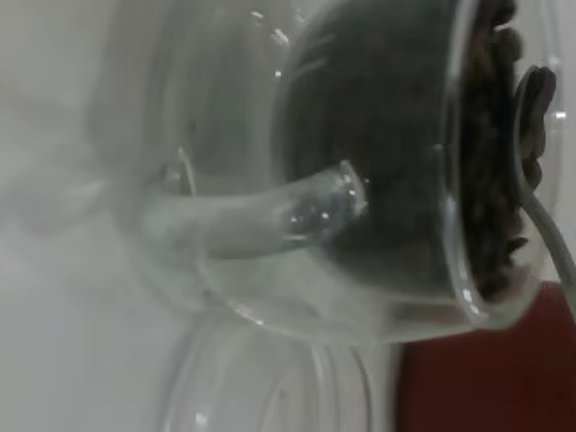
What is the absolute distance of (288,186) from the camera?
218 millimetres

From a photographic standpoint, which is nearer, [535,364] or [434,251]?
[434,251]

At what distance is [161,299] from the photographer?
26.6 centimetres

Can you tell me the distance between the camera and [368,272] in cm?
24.1

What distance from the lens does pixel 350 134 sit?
0.743 ft

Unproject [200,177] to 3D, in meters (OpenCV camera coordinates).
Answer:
(-0.020, -0.009, 0.255)

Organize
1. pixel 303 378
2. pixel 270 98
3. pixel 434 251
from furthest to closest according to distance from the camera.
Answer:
pixel 303 378 → pixel 270 98 → pixel 434 251

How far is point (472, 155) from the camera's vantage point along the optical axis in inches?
8.98

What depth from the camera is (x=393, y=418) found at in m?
0.392

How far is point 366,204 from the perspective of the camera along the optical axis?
0.225 metres

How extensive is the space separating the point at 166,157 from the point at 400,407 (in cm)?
17.1

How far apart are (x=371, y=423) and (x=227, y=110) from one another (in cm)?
16.3

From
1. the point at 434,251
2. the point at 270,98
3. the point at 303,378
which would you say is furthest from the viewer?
the point at 303,378

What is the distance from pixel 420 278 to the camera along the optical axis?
0.231 meters

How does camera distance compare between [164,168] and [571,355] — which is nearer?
[164,168]

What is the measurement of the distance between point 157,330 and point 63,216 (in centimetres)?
4.4

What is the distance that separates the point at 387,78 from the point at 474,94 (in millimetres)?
19

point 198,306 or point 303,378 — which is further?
point 303,378

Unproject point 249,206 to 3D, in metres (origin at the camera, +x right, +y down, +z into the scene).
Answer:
(-0.008, -0.002, 0.216)

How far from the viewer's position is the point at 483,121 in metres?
0.233

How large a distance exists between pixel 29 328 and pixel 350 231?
0.228 feet

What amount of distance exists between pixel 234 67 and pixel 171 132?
21 mm

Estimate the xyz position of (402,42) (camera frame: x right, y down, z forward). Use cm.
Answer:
(2.3, -3.4, 22.2)
